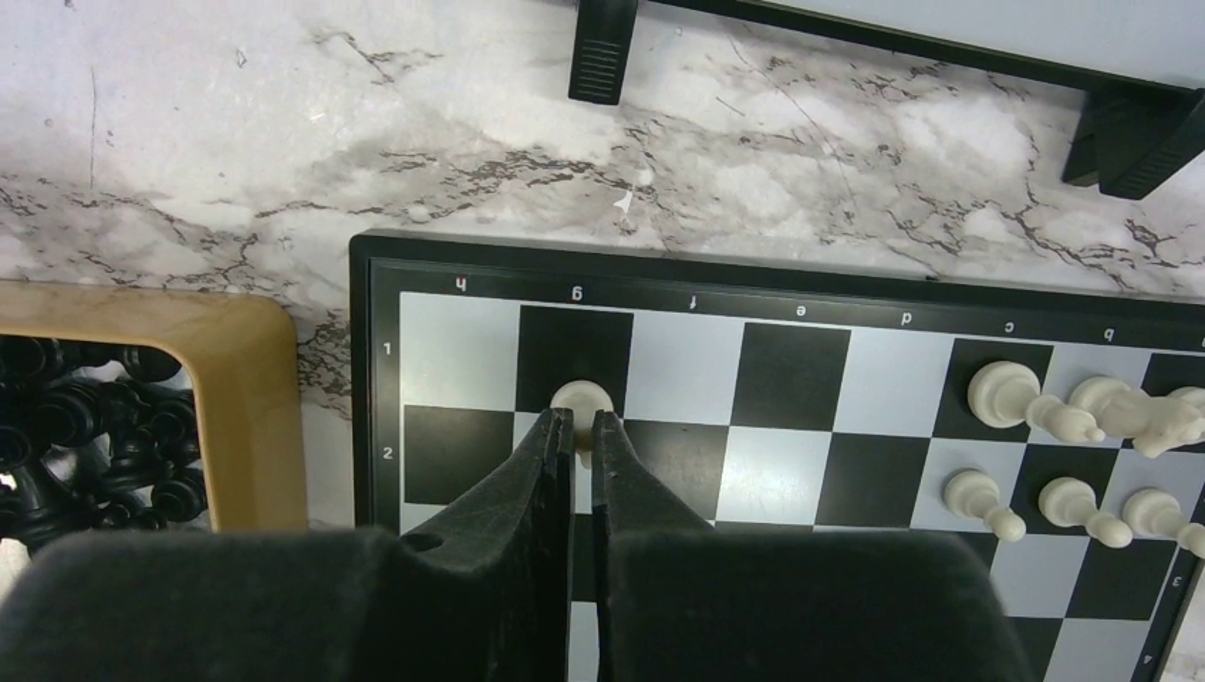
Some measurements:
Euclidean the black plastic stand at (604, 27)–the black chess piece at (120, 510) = 8.0 in
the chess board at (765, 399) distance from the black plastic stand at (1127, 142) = 4.7 in
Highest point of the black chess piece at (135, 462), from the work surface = 0.8 in
